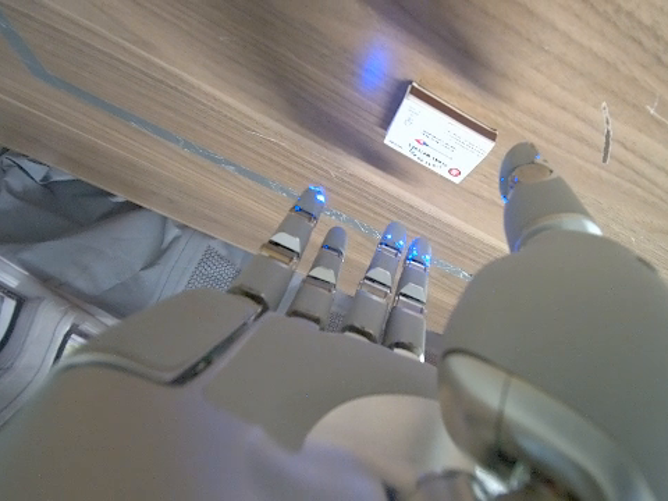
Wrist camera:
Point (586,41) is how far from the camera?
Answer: 111 mm
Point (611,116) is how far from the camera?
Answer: 128 mm
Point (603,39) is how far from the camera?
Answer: 108 mm
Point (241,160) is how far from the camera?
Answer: 297 mm
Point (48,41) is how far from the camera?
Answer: 259 mm
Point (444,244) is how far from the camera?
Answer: 283 mm
